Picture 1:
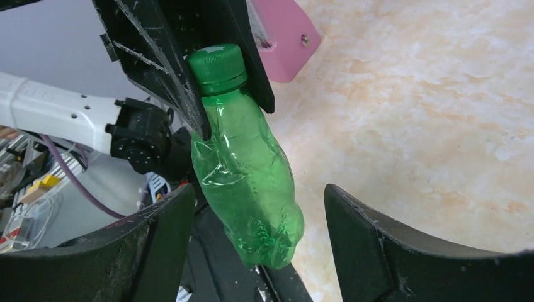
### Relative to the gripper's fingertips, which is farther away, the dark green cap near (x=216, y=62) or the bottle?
the dark green cap

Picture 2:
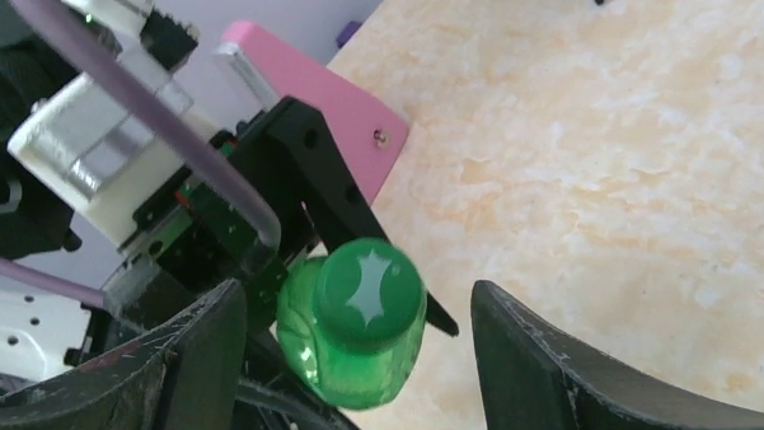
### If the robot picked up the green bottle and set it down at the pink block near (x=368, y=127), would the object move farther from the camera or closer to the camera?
farther

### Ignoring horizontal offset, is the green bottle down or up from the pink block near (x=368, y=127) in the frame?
down

